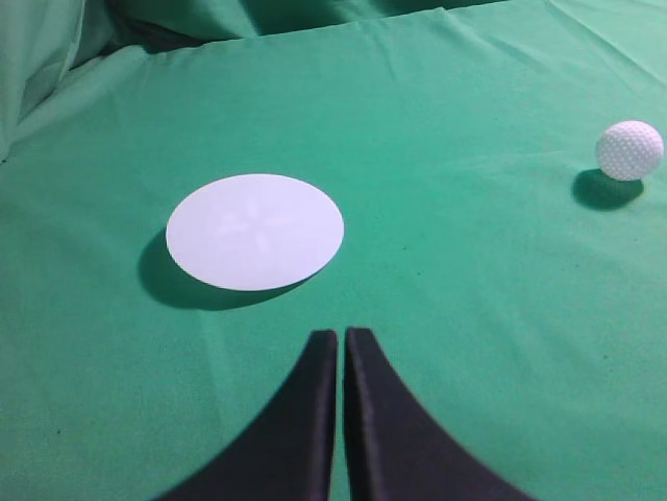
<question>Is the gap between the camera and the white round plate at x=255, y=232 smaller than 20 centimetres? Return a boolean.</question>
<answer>false</answer>
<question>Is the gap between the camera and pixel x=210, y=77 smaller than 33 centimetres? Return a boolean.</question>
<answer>false</answer>
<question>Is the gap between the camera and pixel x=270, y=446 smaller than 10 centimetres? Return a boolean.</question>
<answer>true</answer>
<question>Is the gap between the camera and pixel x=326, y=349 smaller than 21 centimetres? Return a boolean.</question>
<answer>true</answer>
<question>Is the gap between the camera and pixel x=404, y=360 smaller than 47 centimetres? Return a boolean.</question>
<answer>true</answer>
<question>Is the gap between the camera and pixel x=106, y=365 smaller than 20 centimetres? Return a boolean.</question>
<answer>false</answer>
